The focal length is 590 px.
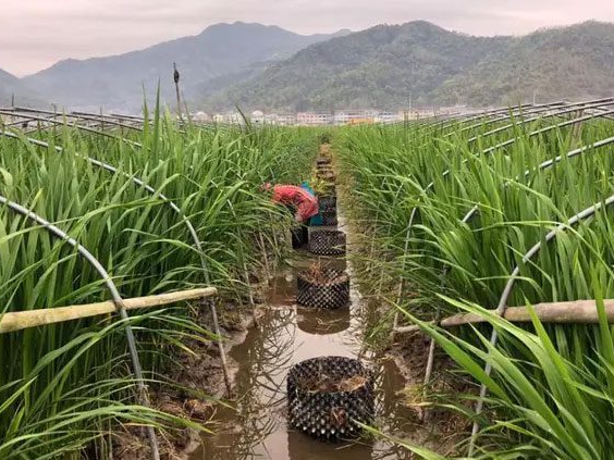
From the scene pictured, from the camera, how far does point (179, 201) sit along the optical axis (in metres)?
2.94

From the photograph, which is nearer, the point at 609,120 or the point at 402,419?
the point at 402,419

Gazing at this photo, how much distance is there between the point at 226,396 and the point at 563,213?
1931mm

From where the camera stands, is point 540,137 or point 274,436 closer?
point 274,436

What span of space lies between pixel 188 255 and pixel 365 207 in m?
3.05

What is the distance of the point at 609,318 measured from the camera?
136 centimetres

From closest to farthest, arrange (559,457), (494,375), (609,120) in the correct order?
(559,457) < (494,375) < (609,120)

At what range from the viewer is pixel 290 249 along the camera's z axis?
549 centimetres

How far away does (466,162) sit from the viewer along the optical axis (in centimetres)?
351

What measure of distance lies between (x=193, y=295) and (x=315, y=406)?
788 millimetres

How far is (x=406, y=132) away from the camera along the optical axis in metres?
6.04

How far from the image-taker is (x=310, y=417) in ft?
8.79

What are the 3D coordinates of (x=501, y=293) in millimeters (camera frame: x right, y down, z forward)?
(710, 231, 2163)

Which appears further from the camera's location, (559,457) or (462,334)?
(462,334)

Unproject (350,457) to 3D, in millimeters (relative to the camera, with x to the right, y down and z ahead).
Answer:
(188, 997, 2585)

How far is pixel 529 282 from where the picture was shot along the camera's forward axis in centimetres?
177

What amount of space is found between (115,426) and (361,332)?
7.09 ft

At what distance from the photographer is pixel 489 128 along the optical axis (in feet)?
20.6

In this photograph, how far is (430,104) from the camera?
6330 cm

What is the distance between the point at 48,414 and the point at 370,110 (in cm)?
7225

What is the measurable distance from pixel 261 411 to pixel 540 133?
260 cm

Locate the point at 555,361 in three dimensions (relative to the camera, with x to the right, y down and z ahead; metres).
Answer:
(0.52, 0.28, 1.24)

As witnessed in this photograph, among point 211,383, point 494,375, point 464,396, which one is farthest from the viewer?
point 211,383
